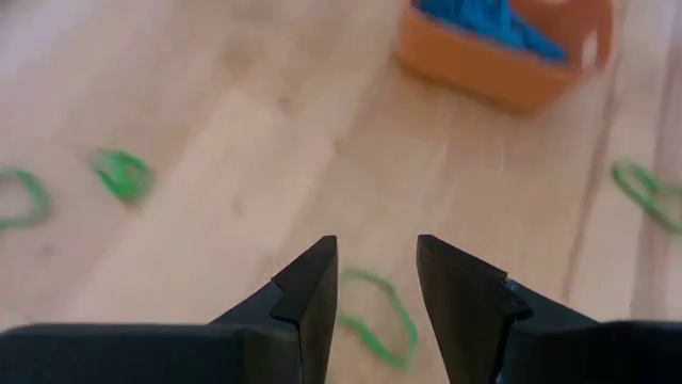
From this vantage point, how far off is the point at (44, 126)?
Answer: approximately 23.8 cm
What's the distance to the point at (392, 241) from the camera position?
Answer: approximately 23.7 cm
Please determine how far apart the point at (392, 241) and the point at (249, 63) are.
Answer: approximately 17.8 cm
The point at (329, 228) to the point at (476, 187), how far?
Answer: approximately 11.5 cm
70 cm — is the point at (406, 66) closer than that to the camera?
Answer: yes
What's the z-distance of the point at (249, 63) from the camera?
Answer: approximately 27.4 cm
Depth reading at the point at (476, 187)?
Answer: approximately 25.9 cm
